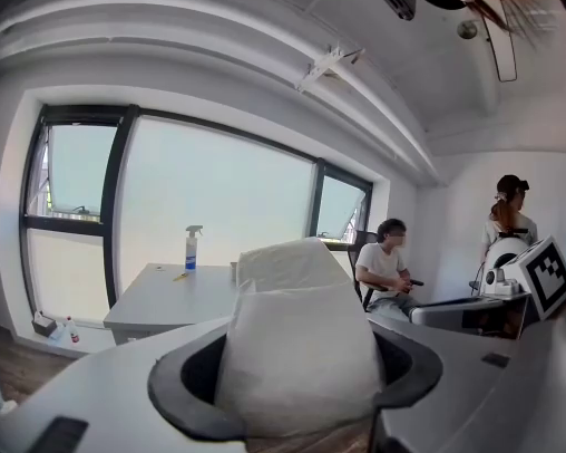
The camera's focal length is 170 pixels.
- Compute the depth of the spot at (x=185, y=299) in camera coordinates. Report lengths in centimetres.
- 55.6 centimetres
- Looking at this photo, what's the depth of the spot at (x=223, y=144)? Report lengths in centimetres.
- 129.4 centimetres
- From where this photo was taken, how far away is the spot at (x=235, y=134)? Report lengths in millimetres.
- 1277 millimetres
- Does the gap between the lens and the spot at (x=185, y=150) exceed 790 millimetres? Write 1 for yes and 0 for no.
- 1
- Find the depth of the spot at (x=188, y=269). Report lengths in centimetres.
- 82.3 centimetres
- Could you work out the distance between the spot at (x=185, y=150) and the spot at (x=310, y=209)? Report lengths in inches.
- 47.8 inches
